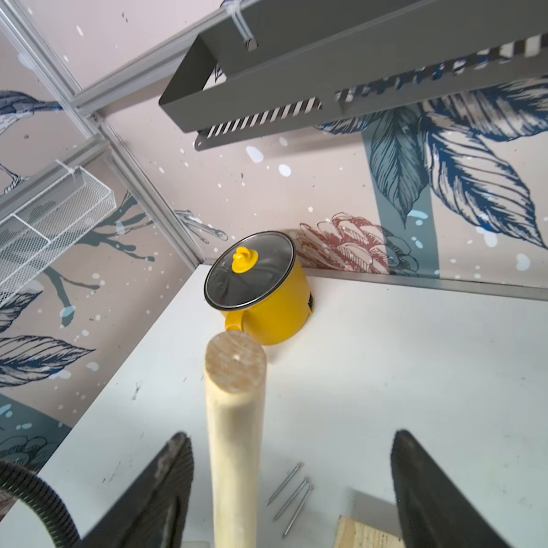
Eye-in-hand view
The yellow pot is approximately 156mm in width.
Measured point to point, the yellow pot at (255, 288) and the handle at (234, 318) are 54mm apart.
